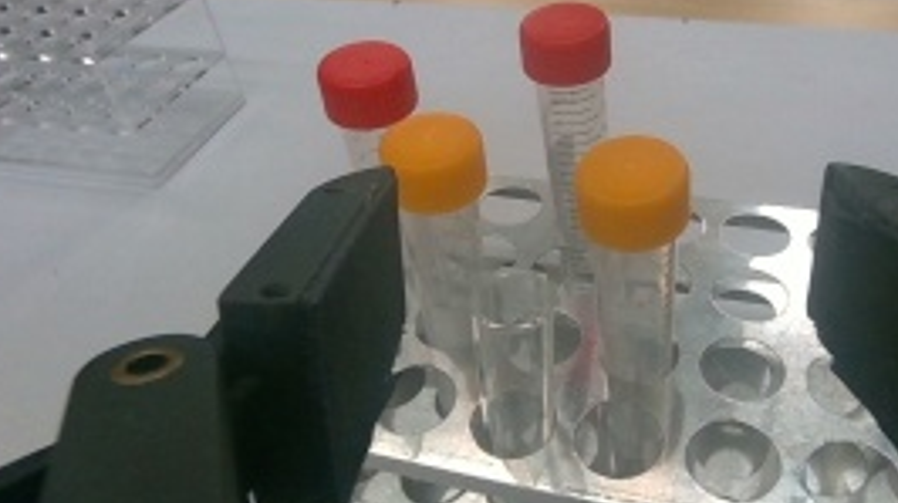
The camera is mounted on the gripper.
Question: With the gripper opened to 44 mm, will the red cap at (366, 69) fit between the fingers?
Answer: Yes.

